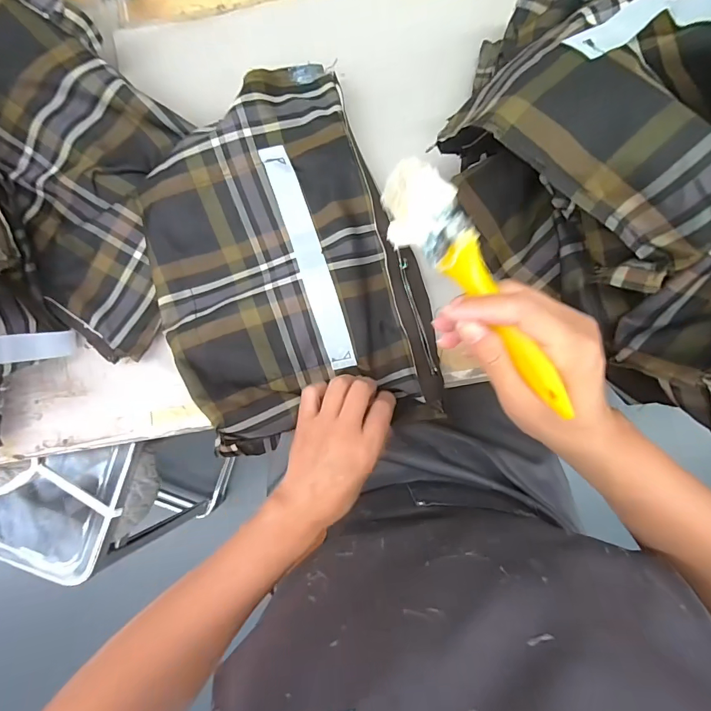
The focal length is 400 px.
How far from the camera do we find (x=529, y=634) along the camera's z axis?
0.203 meters

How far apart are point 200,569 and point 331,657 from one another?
0.142m

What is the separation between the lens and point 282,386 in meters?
0.369

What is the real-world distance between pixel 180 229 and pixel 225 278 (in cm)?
5.7

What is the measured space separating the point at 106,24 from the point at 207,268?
0.966 feet

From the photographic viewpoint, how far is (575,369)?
218 mm

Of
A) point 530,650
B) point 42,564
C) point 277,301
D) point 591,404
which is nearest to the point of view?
point 530,650

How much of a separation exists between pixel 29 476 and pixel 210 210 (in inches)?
22.95

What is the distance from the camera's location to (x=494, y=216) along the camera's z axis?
331mm

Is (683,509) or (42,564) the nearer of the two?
(683,509)

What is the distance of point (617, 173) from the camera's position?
22.7 centimetres

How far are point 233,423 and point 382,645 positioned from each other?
18.6 cm

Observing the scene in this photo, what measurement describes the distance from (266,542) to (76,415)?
244mm

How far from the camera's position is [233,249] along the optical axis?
1.204 ft

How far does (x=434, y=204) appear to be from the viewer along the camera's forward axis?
0.239 meters

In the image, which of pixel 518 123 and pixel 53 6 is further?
pixel 53 6

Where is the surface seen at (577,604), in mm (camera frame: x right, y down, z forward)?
(116, 130, 212)

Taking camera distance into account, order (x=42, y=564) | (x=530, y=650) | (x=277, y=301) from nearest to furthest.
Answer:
(x=530, y=650) < (x=277, y=301) < (x=42, y=564)

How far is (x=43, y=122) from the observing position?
0.354 m

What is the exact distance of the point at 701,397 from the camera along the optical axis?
250 millimetres

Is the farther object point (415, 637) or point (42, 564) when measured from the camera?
point (42, 564)

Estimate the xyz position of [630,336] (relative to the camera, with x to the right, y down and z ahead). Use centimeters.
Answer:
(18.1, -1.3, 26.7)

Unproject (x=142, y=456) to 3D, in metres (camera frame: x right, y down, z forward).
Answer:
(-0.357, 0.169, 0.678)
